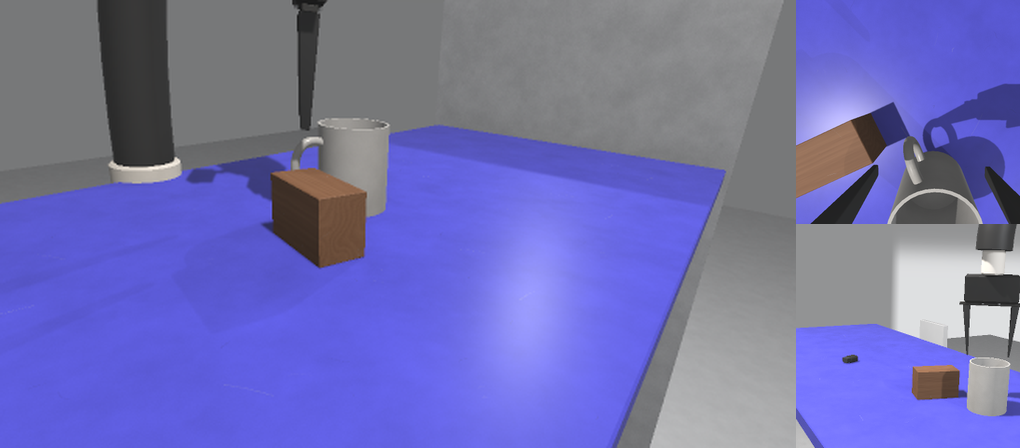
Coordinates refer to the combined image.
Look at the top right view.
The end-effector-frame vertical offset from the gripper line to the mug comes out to 1.6 centimetres down.
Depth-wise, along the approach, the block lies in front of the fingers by 3.6 centimetres.
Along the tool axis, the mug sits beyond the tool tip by 1.5 centimetres.
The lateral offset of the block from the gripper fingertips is 10.2 centimetres to the left.
